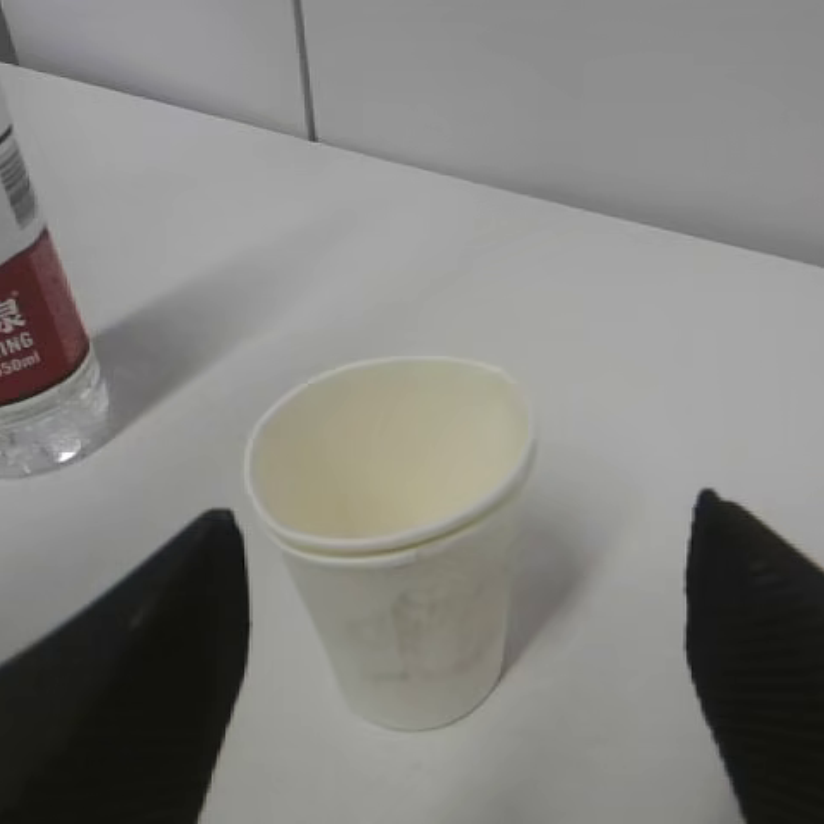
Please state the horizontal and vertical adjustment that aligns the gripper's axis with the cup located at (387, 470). 2 centimeters to the left; 6 centimeters down.
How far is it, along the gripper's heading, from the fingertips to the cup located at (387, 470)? 12 centimeters.
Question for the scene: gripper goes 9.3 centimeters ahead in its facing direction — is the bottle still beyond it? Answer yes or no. Yes.
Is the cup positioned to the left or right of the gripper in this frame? Left.
